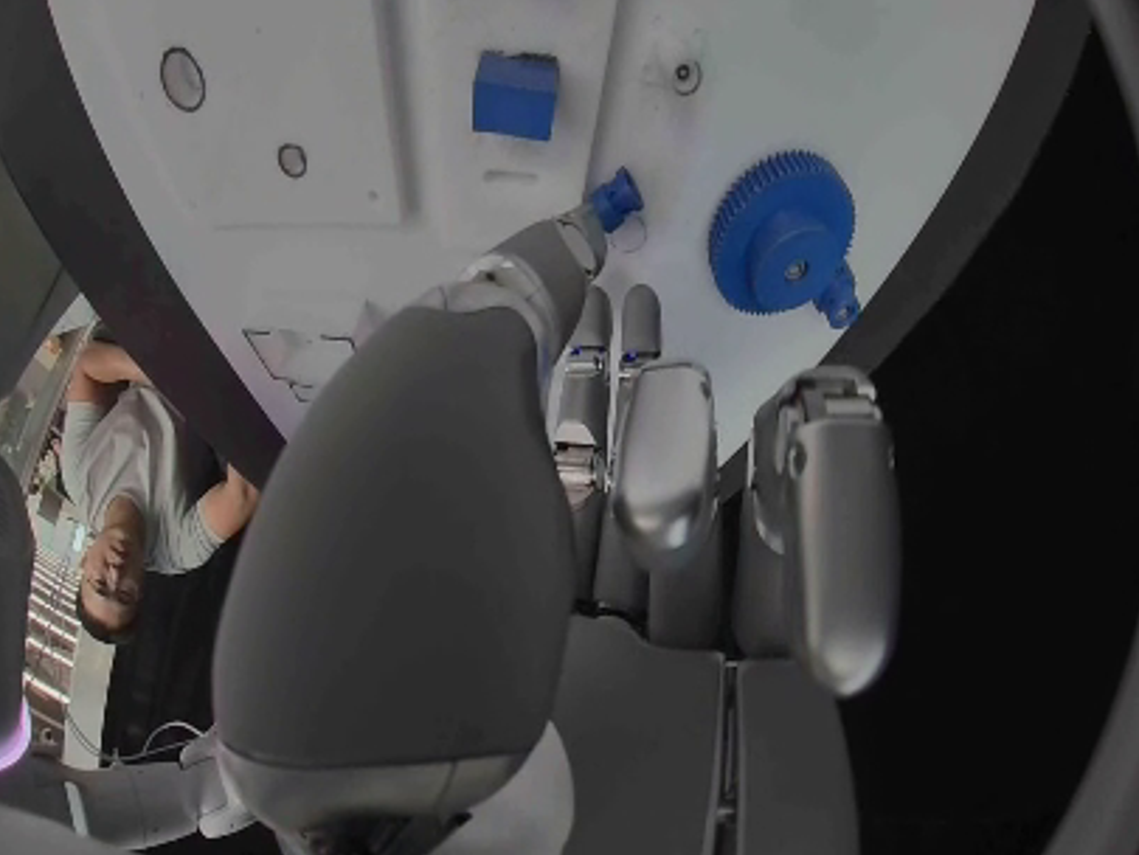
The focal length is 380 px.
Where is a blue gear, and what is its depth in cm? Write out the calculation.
Position in the image: (771, 234)
Endpoints: (783, 153), (783, 310)
Apparent span = 310 - 153 = 157 px
Real span ~ 5.0 cm
Distance = focal length * real span / apparent span = 380 * 5.0 / 157 = 12.1 cm
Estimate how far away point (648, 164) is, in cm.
11.8
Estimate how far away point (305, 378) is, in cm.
20.0
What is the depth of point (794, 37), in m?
0.077
